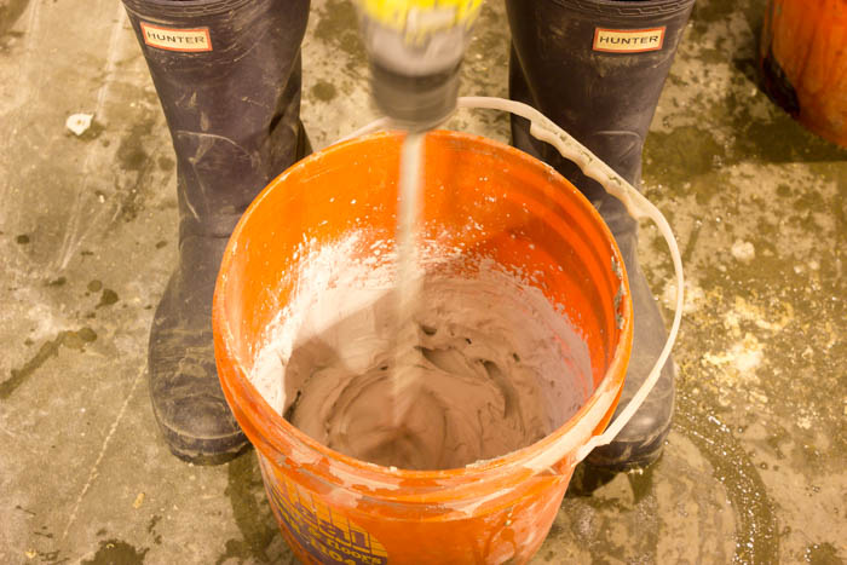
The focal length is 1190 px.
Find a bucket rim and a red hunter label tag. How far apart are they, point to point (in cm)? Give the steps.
Bucket rim: at (395, 478), depth ~ 80.0 cm
Red hunter label tag: at (177, 38), depth ~ 96.4 cm
Offset in the image plane ~ 37.5 cm
Depth offset = 96.4 - 80.0 = 16.4 cm
Distance = sqrt(offset in the image plane**2 + depth offset**2) = sqrt(37.5**2 + 16.4**2) = 40.9 cm
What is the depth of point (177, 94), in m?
1.012
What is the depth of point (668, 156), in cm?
133.6
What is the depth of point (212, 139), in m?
1.047
